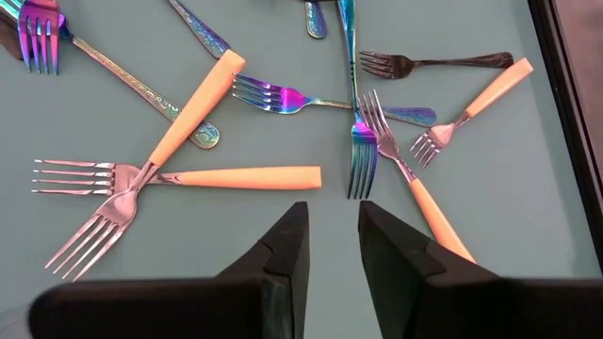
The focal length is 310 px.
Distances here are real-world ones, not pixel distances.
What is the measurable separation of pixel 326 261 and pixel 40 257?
0.207 m

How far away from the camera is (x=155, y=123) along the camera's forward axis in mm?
240

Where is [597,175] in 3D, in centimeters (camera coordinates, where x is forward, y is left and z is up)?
(34.5, -34.1, -0.8)

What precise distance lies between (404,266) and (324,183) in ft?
0.661

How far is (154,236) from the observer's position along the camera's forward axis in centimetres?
22.7

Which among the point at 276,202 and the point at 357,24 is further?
the point at 357,24

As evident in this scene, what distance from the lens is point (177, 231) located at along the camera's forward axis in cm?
23.1

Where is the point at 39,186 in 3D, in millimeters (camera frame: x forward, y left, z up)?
(213, 184, -13)

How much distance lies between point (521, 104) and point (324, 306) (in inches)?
12.40

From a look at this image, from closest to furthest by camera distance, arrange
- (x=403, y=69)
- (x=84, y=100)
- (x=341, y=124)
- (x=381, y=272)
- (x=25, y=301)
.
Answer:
(x=381, y=272)
(x=25, y=301)
(x=84, y=100)
(x=341, y=124)
(x=403, y=69)

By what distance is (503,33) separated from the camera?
1.171ft

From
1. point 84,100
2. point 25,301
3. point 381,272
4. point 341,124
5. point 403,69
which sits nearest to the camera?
point 381,272

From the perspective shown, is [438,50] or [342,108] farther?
[438,50]

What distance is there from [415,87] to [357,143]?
0.104 metres

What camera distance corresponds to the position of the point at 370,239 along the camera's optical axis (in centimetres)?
8.9

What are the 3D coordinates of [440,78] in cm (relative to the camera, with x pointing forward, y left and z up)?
(32.1, -14.9, 9.6)

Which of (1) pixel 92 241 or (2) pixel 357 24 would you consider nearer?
(1) pixel 92 241

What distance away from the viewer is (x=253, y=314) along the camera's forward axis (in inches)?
1.41

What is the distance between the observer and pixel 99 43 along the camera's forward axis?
0.785 feet

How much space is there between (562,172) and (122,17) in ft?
1.553

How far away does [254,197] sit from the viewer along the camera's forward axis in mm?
251

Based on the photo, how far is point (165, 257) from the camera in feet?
0.742
